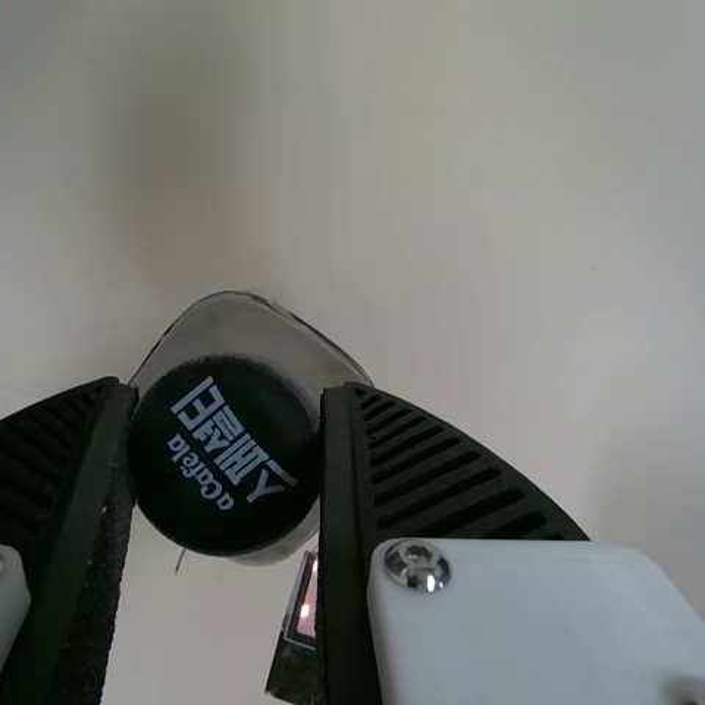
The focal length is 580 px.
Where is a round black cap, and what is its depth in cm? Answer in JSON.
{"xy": [222, 434], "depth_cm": 11.3}
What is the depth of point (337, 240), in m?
0.281
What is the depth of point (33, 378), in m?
0.291
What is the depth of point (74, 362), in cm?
28.9
